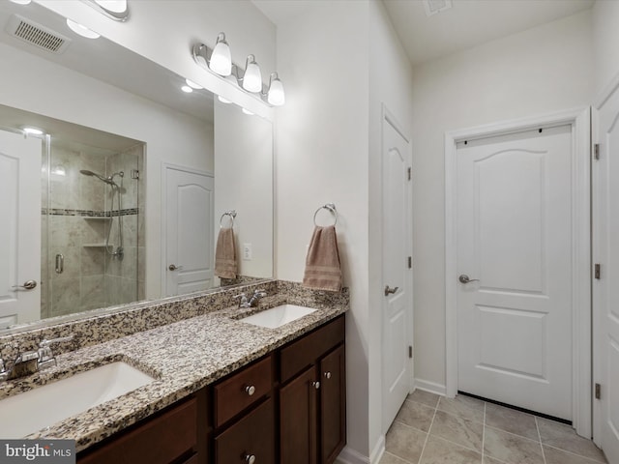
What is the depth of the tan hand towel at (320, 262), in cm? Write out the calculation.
Endpoints: (322, 226), (322, 291)
Physical span ~ 36.9 cm
Span in the image = 291 - 226 = 65 px
Focal length ~ 280 px
Depth = focal length * physical span / span in the image = 280 * 36.9 / 65 = 159.0 cm
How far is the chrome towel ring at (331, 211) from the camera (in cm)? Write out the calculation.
Endpoints: (313, 216), (337, 216)
Physical span ~ 14.7 cm
Span in the image = 337 - 313 = 24 px
Depth = focal length * physical span / span in the image = 280 * 14.7 / 24 = 171.5 cm
